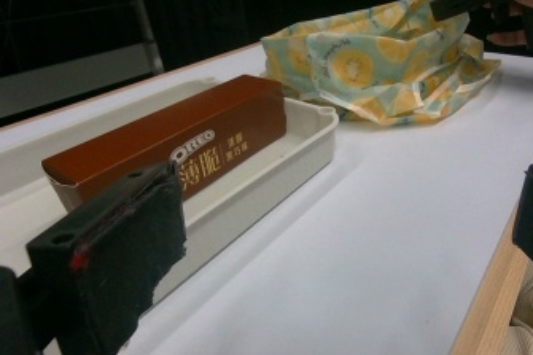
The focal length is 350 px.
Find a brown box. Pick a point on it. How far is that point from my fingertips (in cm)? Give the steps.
Where the fingertips would meet: pixel (346, 187), depth ≈ 11.4 cm
Brown box: pixel (207, 132), depth ≈ 26.6 cm
Ahead = object depth - fingertip depth = 26.6 - 11.4 = 15.2 cm
Right of the fingertips ≈ -9.4 cm
Down from the fingertips ≈ -3.2 cm
Straight-line distance = sqrt(ahead^2 + right^2 + down^2) = sqrt(15.2^2 + (-9.4)^2 + (-3.2)^2) = 18.2 cm
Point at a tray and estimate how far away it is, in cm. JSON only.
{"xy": [19, 204], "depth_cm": 27.4}
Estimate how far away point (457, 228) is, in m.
0.234
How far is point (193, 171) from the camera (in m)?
0.266
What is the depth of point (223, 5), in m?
1.730
